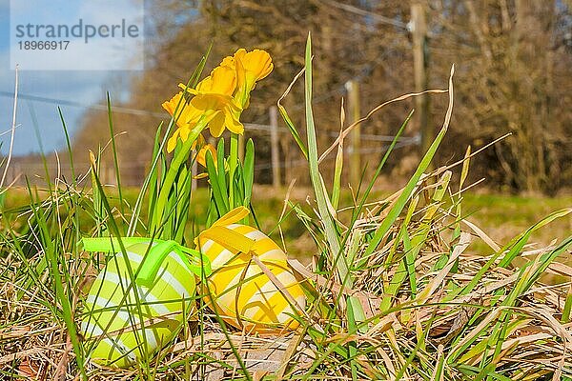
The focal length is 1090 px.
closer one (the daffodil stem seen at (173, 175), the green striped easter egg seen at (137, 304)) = green striped easter egg
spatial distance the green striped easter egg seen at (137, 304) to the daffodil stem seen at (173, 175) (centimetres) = 8.6
